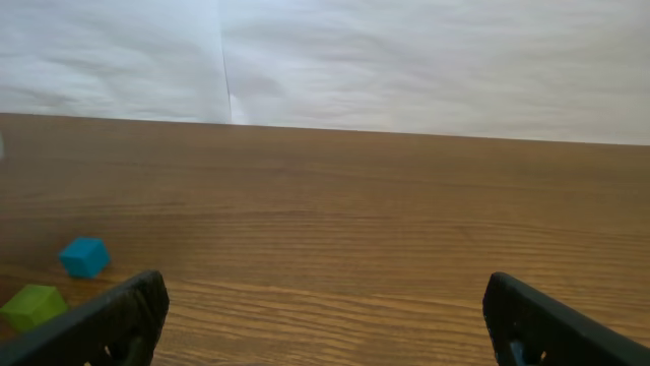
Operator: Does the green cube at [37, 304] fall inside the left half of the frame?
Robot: Yes
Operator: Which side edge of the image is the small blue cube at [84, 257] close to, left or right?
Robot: Left
